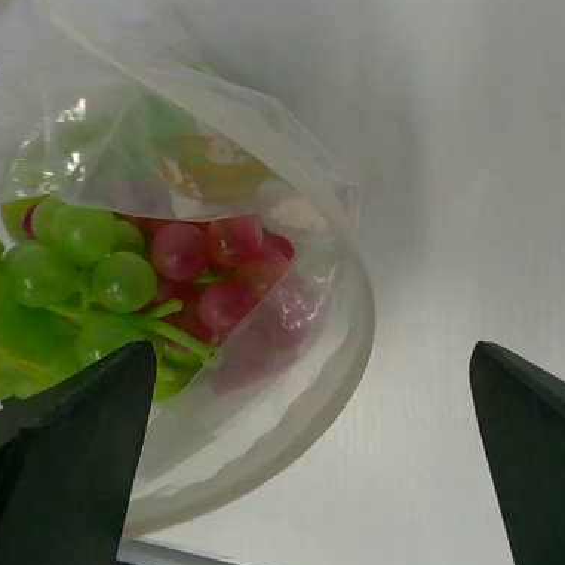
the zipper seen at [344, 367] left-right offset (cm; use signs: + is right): 1.5
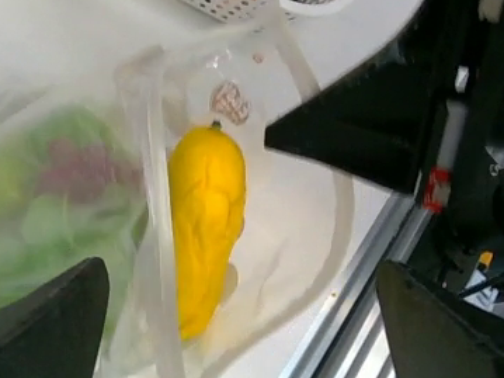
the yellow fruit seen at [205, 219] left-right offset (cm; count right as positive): -2.4
